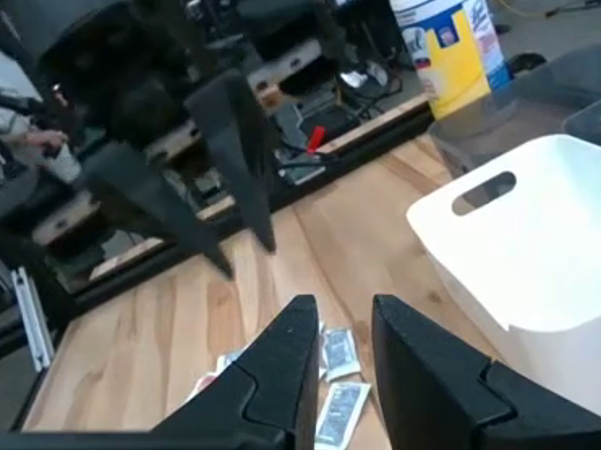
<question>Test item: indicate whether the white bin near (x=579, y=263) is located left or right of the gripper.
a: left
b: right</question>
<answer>b</answer>
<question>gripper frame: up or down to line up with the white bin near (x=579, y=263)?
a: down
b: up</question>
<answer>a</answer>
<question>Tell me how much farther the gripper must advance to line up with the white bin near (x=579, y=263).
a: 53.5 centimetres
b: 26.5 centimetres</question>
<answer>b</answer>
